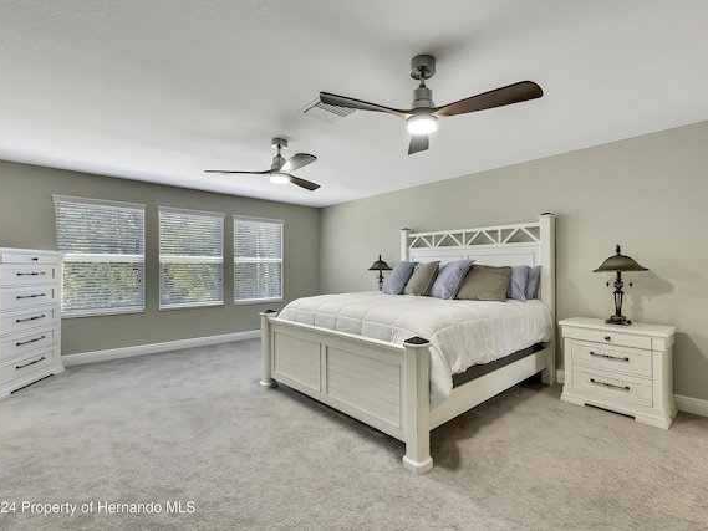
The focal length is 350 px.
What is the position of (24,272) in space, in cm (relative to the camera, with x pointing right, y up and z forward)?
(-324, -7, 361)

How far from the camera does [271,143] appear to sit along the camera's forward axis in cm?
323

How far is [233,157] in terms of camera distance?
3717 mm

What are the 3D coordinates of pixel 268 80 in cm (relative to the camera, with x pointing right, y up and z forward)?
(-52, 113, 217)

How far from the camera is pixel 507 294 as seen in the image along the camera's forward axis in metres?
3.47

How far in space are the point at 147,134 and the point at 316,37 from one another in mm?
2109

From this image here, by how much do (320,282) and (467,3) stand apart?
18.3 ft

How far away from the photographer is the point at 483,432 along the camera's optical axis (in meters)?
2.45

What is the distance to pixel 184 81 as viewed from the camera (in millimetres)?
2209

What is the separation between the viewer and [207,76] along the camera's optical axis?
214 centimetres

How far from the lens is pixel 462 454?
7.07 ft

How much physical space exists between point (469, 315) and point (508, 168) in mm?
2160

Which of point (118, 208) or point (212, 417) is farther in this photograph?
point (118, 208)

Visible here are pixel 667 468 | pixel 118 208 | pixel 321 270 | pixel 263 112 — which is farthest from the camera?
pixel 321 270

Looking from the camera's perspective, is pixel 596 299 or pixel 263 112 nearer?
pixel 263 112

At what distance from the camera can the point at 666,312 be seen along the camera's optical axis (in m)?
2.82

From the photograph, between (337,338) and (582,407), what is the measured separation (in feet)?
6.99

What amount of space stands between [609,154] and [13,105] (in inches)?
188

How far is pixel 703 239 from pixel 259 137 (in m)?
3.74

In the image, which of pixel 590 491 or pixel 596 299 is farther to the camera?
pixel 596 299

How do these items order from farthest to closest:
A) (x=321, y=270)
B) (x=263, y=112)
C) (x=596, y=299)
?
(x=321, y=270), (x=596, y=299), (x=263, y=112)

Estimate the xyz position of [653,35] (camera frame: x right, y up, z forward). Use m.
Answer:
(1.48, 1.14, 1.66)

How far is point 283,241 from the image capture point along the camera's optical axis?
624 cm
